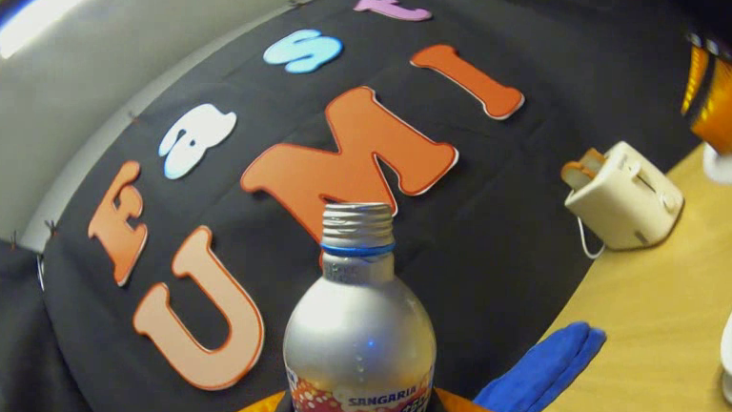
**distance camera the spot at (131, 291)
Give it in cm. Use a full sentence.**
The spot at (131, 291) lies at roughly 48.0 cm from the camera.

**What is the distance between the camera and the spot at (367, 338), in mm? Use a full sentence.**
From where the picture was taken, the spot at (367, 338) is about 87 mm away.

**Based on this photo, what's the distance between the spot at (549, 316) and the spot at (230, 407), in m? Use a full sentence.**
The spot at (549, 316) and the spot at (230, 407) are 0.621 m apart.

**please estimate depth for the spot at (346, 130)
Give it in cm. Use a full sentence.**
The spot at (346, 130) sits 61.1 cm from the camera.

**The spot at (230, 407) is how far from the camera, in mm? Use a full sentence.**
In this image, the depth of the spot at (230, 407) is roughly 377 mm.

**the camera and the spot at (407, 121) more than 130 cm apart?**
No

